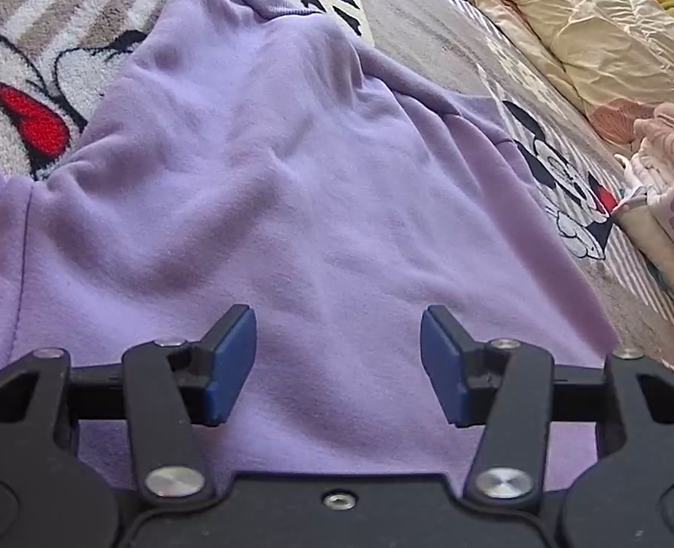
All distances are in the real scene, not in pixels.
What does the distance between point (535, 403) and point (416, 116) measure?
322 mm

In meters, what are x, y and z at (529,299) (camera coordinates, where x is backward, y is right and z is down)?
(-0.313, 0.112, 0.017)

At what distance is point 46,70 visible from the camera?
0.625ft

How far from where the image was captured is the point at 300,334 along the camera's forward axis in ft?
0.618

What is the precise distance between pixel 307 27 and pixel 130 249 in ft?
0.636

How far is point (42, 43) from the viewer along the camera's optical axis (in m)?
0.197

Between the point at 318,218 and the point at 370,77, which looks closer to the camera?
the point at 318,218

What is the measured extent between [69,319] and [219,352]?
0.176 ft

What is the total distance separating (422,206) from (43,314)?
0.212 meters

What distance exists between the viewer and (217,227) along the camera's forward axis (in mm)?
192

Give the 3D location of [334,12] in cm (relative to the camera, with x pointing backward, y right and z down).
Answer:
(-42.4, -0.3, -21.5)

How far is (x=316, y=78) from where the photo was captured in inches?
11.59

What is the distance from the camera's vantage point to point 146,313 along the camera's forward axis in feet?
0.513

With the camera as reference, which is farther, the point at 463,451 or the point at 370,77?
the point at 370,77

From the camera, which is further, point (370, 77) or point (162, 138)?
point (370, 77)

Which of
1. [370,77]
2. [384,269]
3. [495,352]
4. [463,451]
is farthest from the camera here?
[370,77]

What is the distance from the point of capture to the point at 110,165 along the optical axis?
17.0 centimetres

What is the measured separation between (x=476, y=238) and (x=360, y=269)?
4.51 inches

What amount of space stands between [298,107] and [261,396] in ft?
0.505

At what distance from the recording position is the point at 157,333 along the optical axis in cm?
15.3

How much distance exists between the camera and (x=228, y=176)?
8.19 inches

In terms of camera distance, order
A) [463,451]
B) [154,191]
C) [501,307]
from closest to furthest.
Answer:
[154,191], [463,451], [501,307]

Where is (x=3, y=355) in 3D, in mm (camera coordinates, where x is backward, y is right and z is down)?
(-116, -80, 22)
